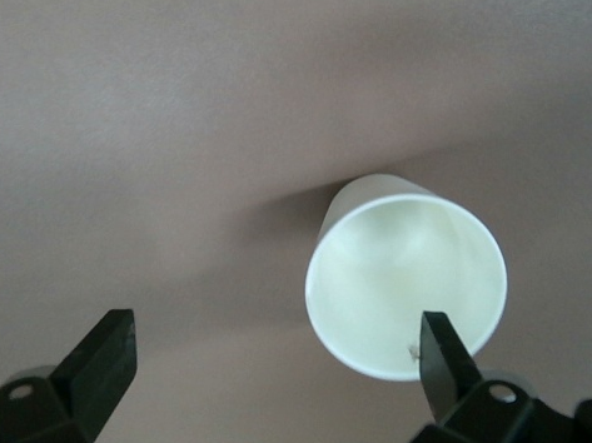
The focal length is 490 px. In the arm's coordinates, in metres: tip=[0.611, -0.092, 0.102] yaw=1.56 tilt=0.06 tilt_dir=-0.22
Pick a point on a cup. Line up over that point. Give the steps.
Cup: pixel (399, 254)
Spot straight below the gripper: (292, 237)
Gap right in the picture: about 0.060 m
Gap up in the picture: about -0.010 m
Picture right, in the arm's axes = (cos(yaw), sin(yaw)) = (cos(1.56), sin(1.56)) = (0.011, 1.000)
Picture up, in the arm's axes = (-sin(yaw), cos(yaw)) = (-1.000, 0.011)
Move = gap right * picture right + gap up * picture up = 0.060 * (0.011, 1.000) + (-0.010) * (-1.000, 0.011) = (0.011, 0.060) m
New position = tip + move = (0.611, -0.092) + (0.011, 0.060) = (0.622, -0.032) m
Distance to move = sqrt(0.011^2 + 0.060^2) = 0.061 m
Already lined up (within 0.02 m)? 0.061 >= 0.02, so no
